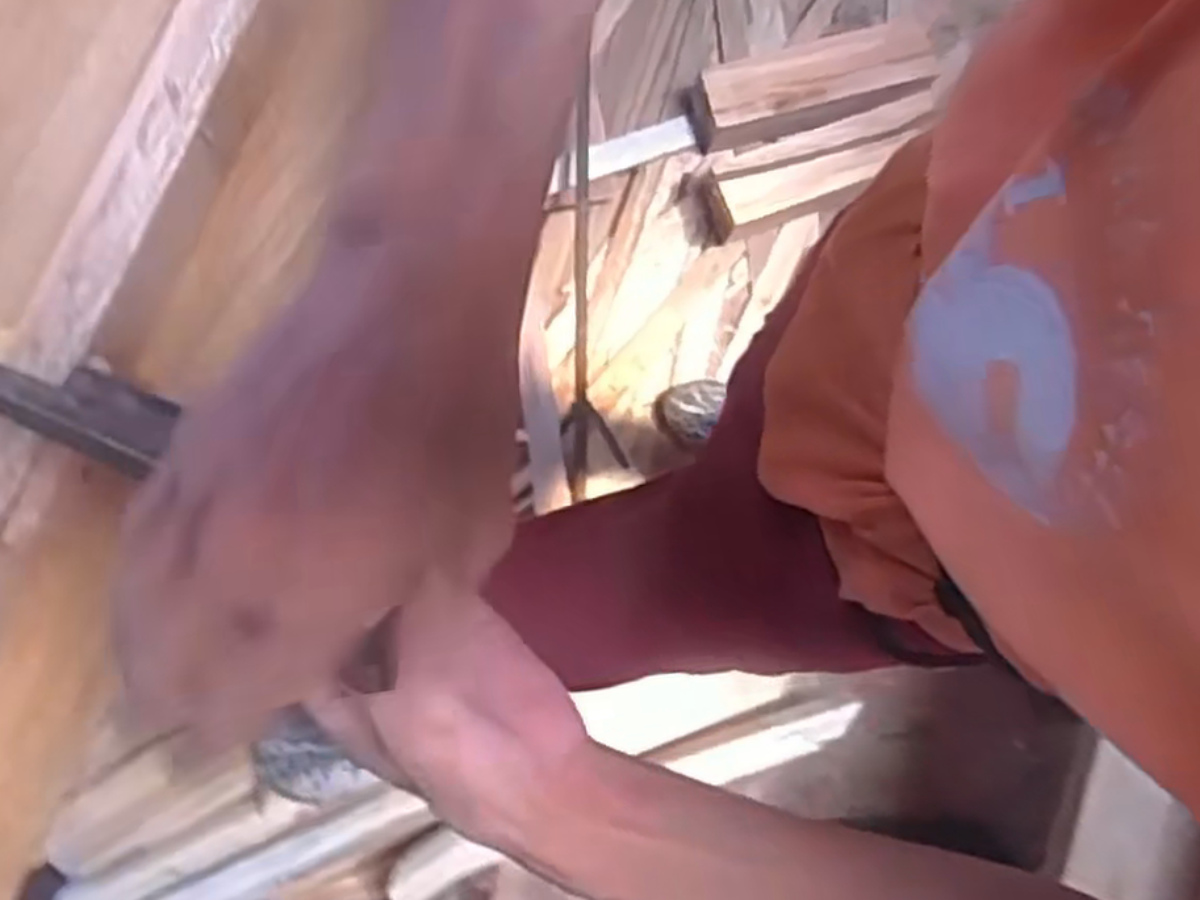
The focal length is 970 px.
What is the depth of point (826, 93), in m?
1.494
